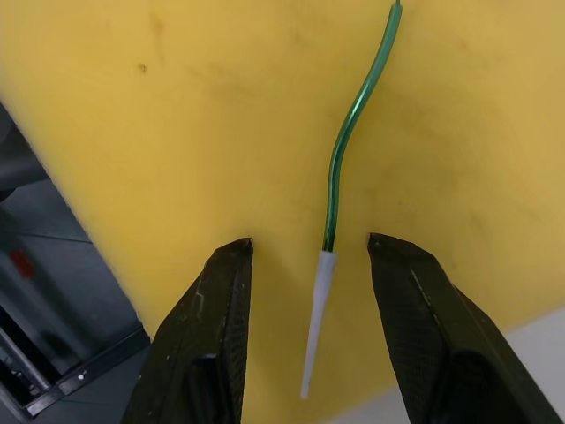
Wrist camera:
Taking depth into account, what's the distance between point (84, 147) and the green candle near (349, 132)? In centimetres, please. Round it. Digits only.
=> 7
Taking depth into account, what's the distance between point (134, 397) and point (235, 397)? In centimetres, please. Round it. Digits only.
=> 2
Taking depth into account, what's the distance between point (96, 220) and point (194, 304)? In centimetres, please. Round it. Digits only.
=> 5
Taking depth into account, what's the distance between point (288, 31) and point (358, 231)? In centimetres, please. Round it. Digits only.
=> 6
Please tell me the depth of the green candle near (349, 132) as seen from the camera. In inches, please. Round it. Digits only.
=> 4
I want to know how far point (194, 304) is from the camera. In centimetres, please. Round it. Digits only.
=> 7
